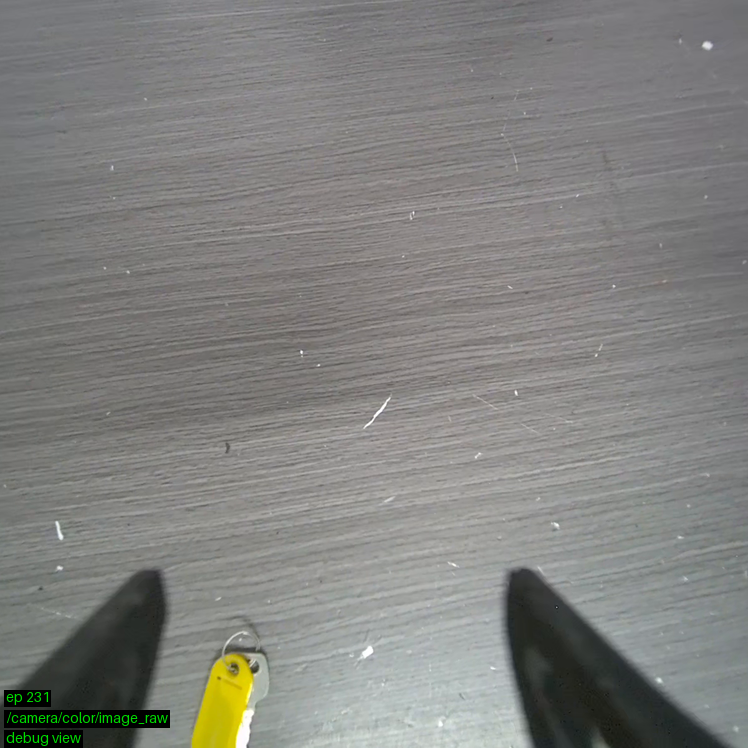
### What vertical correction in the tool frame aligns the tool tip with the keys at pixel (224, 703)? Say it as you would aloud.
fifteen centimetres down

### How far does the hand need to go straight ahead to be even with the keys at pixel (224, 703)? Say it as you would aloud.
five centimetres

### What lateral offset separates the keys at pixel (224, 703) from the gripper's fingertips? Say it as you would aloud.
five centimetres to the left

